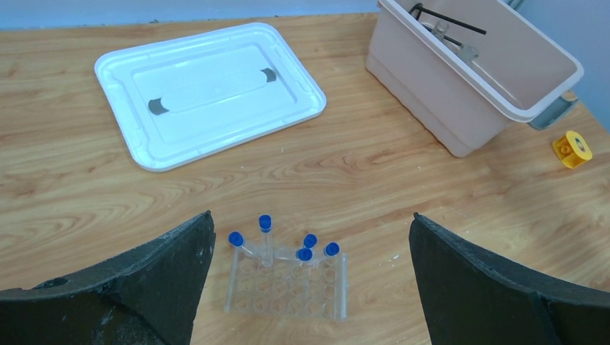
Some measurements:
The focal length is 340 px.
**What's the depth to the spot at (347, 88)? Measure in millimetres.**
Roughly 586mm from the viewpoint.

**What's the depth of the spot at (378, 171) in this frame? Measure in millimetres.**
About 509mm from the camera.

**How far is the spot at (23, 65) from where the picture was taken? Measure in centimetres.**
Somewhere near 48.6cm.

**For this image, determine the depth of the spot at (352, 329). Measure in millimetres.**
It's roughly 388mm from the lens.

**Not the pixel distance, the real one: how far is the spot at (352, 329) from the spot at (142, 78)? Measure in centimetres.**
Best guess: 45.9cm.

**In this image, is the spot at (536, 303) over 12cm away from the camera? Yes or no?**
no

